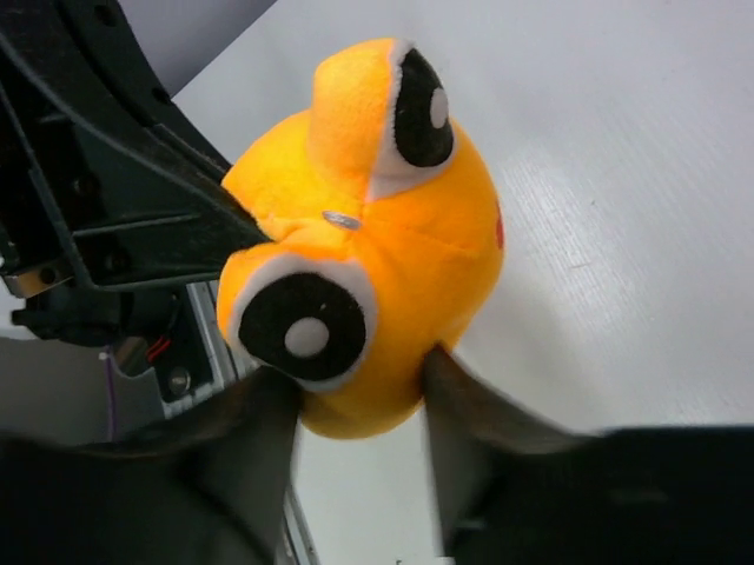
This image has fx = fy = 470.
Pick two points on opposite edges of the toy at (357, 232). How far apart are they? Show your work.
Real size ≈ 8.1 cm
Edge pixels: (253, 144), (466, 326)
Size in pixels = √((466 − 253)² + (326 − 144)²) = 280 px
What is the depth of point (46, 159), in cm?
15.3
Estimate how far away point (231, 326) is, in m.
0.110
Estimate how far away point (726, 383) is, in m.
0.291
